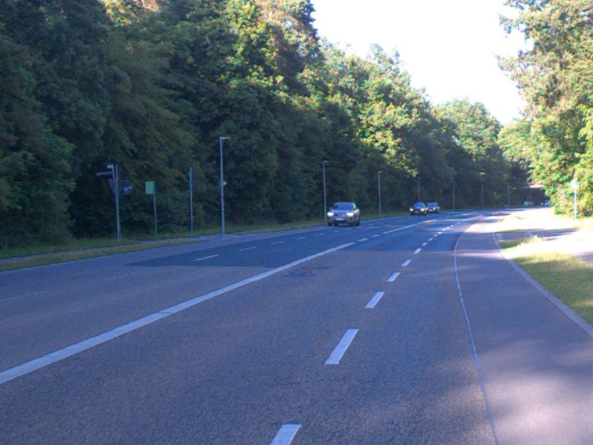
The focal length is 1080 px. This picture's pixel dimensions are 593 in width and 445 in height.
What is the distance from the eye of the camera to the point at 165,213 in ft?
199

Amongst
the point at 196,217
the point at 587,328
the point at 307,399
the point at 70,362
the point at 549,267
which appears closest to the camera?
the point at 307,399

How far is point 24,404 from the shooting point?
8.99 m

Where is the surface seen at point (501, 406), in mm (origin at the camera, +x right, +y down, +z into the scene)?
(1635, 1410, 8578)

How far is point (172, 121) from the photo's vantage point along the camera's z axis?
60.0 metres

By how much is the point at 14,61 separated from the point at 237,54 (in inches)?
1300

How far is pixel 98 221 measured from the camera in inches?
2327

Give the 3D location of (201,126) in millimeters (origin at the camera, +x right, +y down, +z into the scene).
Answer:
(-6153, -6005, 72560)

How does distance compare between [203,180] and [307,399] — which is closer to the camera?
[307,399]

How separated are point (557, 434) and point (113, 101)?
51213 millimetres

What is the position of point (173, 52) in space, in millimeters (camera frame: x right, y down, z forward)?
(-6899, -9224, 62721)

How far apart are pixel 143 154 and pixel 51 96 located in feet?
53.9

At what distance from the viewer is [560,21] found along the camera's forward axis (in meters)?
70.9

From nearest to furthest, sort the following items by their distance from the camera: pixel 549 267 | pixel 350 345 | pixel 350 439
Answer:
pixel 350 439 → pixel 350 345 → pixel 549 267

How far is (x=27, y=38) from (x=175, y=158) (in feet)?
66.1

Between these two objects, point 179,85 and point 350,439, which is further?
point 179,85

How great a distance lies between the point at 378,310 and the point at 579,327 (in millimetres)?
3542

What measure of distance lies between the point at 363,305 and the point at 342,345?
16.4 feet

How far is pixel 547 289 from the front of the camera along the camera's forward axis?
20.4 m

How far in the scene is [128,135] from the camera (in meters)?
57.1

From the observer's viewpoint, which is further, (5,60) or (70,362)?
(5,60)

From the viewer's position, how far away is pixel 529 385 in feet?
30.9

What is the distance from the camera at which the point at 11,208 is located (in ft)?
125
